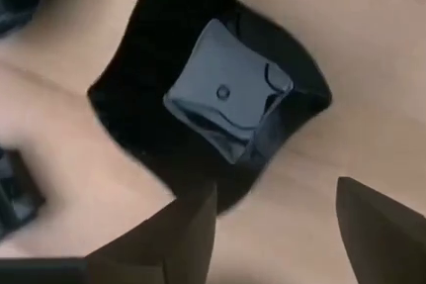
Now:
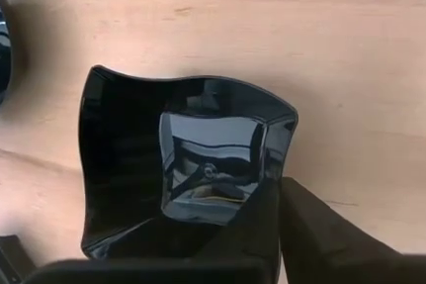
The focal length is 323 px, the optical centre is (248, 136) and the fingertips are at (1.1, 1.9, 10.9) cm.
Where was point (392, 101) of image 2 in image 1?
[389, 78]
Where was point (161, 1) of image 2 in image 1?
out of view
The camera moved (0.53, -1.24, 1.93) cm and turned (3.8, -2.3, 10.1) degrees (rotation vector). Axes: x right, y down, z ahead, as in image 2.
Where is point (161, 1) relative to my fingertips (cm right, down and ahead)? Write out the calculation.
Match in image 1: out of view, so can't triangulate
Estimated depth ≈ 14.6 cm
Right of the camera = (x - centre x) · depth / focal length = (161 - 248) · 14.6 / 323 = -3.9 cm
Down from the camera = (y - centre y) · depth / focal length = (1 - 136) · 14.6 / 323 = -6.1 cm
From the fingertips = (right, down, depth) - fingertips = (-3.9, -6.1, 14.6) - (1.1, 1.9, 10.9) = (-5.0, -8.0, 3.7) cm
Is that point where the fingertips would close? no
